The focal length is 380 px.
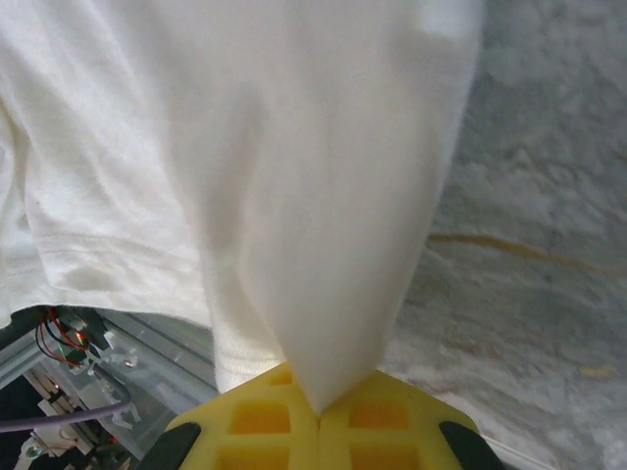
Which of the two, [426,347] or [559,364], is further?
[426,347]

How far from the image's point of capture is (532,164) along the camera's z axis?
0.063 metres

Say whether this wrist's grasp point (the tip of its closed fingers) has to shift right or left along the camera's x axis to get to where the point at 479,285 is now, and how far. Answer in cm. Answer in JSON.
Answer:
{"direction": "right", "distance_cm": 3.4}

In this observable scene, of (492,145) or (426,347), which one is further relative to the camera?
(426,347)

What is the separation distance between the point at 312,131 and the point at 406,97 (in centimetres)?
2.1

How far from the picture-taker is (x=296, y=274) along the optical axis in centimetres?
9.3

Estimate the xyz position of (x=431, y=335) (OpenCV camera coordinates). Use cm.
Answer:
(3.0, 2.6, 9.8)

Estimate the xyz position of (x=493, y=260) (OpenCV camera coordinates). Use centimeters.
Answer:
(3.6, 0.5, 7.7)

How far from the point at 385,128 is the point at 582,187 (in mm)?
33

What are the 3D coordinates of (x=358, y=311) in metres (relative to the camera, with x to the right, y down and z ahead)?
(0.009, 0.016, 0.080)

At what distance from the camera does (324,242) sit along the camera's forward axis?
85 mm

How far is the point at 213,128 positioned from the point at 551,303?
3.33 inches

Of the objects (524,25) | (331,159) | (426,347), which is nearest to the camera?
(524,25)

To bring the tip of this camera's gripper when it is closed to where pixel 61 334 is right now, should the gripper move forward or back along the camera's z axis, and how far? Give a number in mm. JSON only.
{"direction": "forward", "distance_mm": 253}

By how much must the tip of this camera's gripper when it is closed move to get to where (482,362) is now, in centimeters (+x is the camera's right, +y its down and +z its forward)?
(4.0, -0.4, 0.0)

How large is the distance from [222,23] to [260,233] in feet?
0.162

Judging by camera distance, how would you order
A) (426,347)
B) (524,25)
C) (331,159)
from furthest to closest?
(426,347)
(331,159)
(524,25)

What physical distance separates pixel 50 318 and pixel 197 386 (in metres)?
0.182

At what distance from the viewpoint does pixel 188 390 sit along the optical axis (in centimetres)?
26.6

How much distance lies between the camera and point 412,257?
0.276 ft

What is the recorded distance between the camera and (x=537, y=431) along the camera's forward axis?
95mm

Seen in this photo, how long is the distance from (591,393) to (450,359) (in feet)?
0.099

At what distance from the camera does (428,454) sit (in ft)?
0.180

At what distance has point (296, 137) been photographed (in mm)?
82

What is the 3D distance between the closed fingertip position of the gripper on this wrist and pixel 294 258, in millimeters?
31

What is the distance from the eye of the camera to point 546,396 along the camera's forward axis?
0.287 ft
